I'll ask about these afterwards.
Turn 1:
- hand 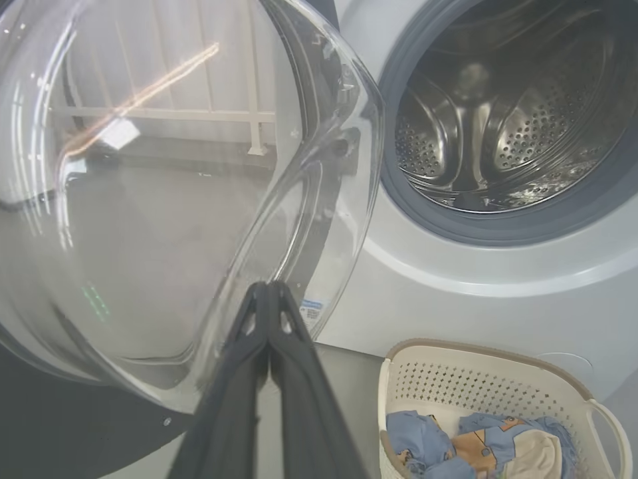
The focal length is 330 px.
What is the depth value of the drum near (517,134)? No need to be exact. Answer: I'd estimate 66 centimetres.
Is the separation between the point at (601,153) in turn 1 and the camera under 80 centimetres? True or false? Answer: true
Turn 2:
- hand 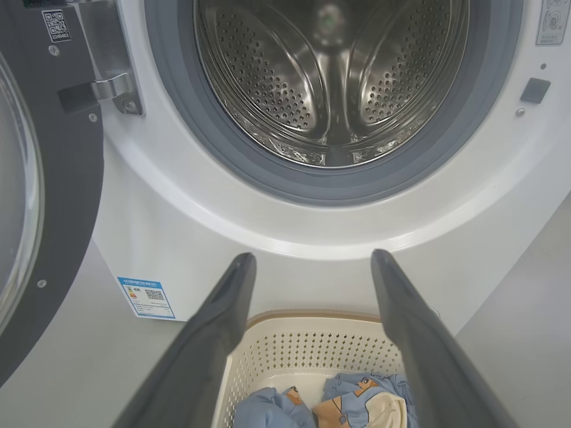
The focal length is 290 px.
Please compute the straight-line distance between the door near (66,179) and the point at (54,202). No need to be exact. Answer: Best guess: 2 centimetres.
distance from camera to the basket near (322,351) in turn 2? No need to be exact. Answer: 47 centimetres, roughly.
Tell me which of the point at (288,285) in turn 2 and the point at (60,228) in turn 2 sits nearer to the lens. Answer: The point at (60,228) in turn 2, I think.
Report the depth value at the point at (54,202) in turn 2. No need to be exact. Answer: I'd say 24 centimetres.
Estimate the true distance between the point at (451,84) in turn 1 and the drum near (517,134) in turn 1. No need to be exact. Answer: Somewhere around 16 centimetres.
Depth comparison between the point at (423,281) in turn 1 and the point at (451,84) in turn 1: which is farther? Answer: My answer is the point at (451,84) in turn 1.
